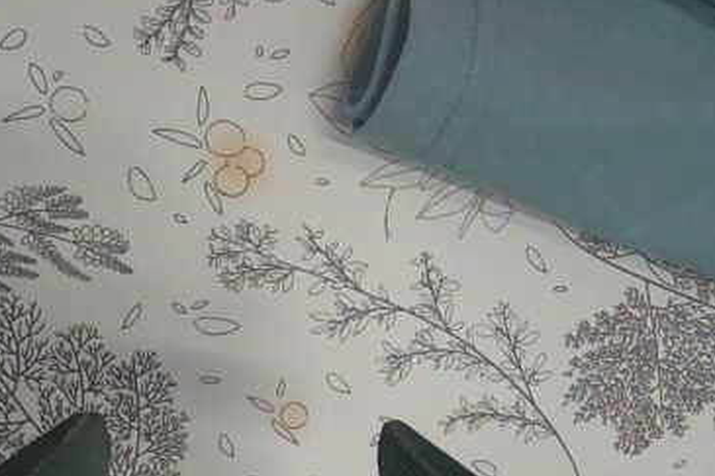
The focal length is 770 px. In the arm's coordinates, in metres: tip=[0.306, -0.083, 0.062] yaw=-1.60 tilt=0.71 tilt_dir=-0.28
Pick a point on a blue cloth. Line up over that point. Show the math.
Blue cloth: pixel (639, 51)
Spot straight below the gripper: (199, 381)
Gap right in the picture ≈ 0.110 m
Gap up in the picture ≈ 0.083 m
Picture right, in the arm's axes = (cos(yaw), sin(yaw)) = (cos(-1.60), sin(-1.60)) = (-0.029, -1.000)
Picture up, in the arm's axes = (-sin(yaw), cos(yaw)) = (1.000, -0.029)
Move = gap right * picture right + gap up * picture up = 0.110 * (-0.029, -1.000) + 0.083 * (1.000, -0.029) = (0.080, -0.112) m
Target = tip + move = (0.306, -0.083) + (0.080, -0.112) = (0.386, -0.195) m
Length of the move = sqrt(0.080^2 + (-0.112)^2) = 0.138 m
Lined up to begin with (within 0.02 m)? 0.138 >= 0.02, so no
